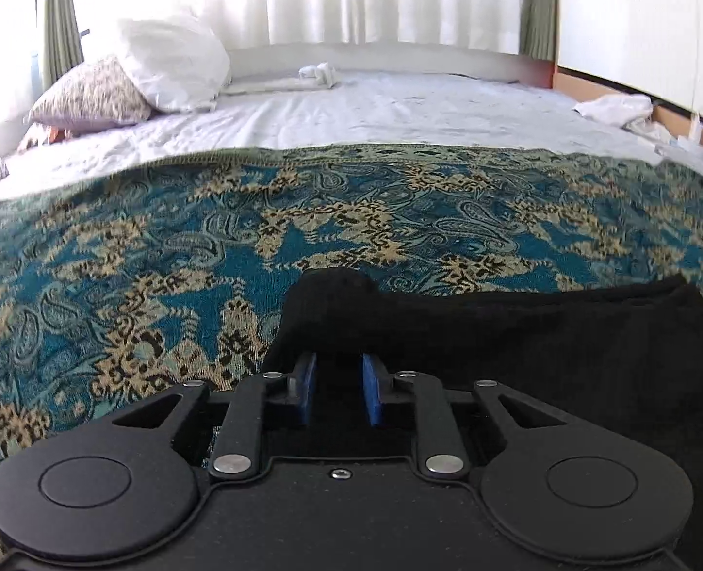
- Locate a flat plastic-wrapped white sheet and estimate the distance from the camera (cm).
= flat plastic-wrapped white sheet not visible
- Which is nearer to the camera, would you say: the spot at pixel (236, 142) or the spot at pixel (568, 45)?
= spot at pixel (236, 142)
